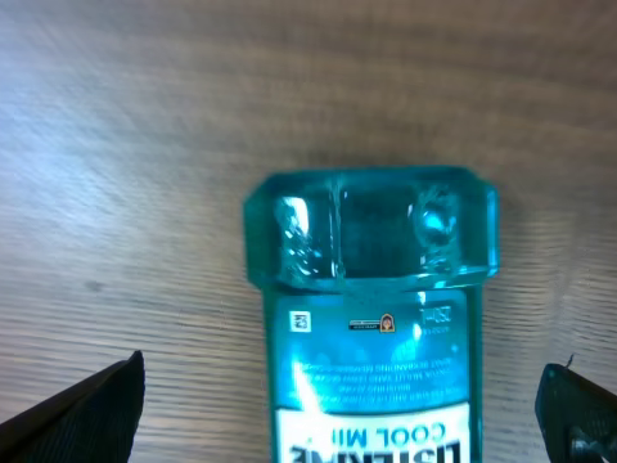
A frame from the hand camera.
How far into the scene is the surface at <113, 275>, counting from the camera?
162mm.
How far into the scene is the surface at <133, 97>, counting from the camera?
159mm.
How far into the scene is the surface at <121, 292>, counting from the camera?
162mm.
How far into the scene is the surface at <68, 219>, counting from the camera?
163mm.
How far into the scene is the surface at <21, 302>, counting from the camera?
166mm.
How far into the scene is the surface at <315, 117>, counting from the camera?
154mm.
